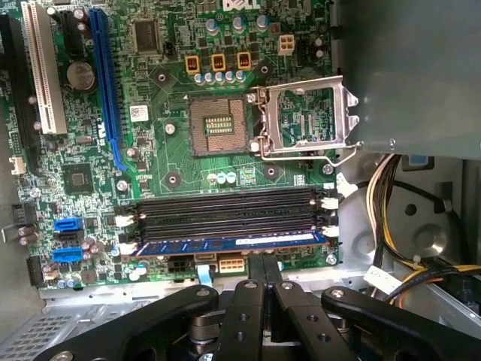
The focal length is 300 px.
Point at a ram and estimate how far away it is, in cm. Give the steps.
Position in the image: (229, 243)
Opposite edges: (139, 250), (324, 237)
Apparent span = √((324 - 139)² + (250 - 237)²) = 185 px
Physical span ≈ 13.3 cm
Depth = focal length × physical span / apparent span = 300 × 13.3 / 185 = 21.6 cm
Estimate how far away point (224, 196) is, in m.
0.224
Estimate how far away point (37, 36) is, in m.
0.202
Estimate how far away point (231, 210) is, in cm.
22.5
